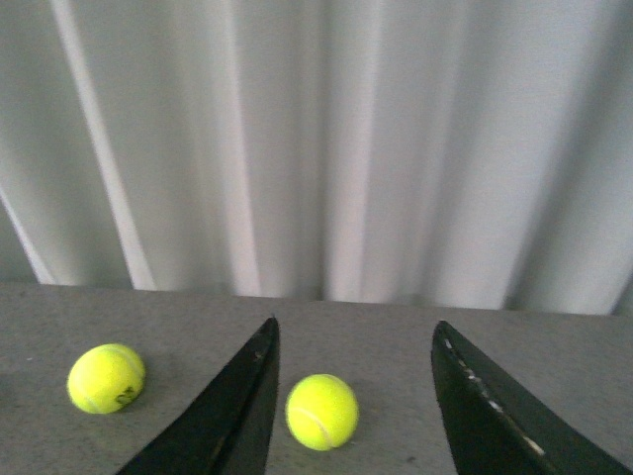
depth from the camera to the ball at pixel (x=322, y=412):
0.350 metres
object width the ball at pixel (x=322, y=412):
0.069 metres
